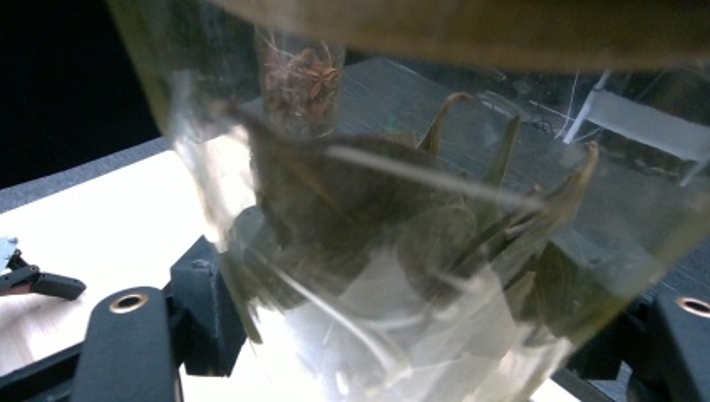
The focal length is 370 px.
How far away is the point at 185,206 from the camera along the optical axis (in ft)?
1.61

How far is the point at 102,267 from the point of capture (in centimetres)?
41.1

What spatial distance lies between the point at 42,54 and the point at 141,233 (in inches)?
33.35

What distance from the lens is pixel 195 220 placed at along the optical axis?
0.48 metres

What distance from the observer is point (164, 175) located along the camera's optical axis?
53.4 cm

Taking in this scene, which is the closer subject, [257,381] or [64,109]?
[257,381]

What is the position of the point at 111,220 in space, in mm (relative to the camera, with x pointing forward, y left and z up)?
(460, 310, -25)

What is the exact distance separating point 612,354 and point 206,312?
80 mm

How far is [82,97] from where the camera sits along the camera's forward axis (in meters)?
1.07

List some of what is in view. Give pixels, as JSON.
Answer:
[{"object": "glass jar", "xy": [392, 252]}]

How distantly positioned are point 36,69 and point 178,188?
0.79 meters

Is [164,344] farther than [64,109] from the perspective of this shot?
No

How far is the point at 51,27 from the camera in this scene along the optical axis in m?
0.93

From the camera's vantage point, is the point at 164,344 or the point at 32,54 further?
the point at 32,54

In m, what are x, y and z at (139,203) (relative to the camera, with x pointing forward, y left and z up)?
(0.487, 0.289, -0.004)

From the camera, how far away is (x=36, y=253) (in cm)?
41.2

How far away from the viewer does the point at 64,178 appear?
1.18m
